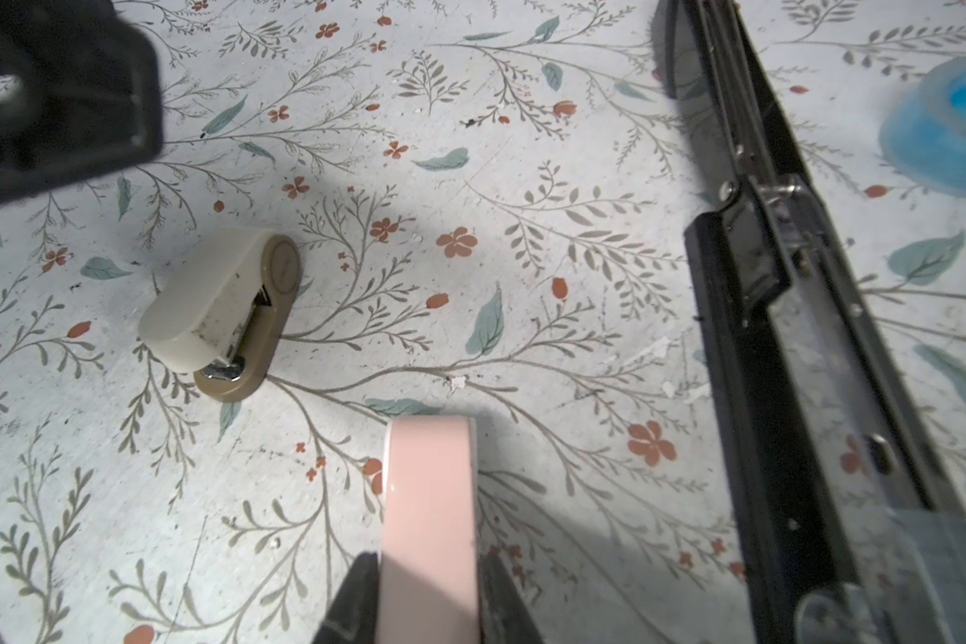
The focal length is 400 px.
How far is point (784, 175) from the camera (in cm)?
13.3
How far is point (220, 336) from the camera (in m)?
0.140
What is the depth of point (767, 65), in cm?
19.6
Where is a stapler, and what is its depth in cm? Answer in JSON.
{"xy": [214, 321], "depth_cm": 13.6}
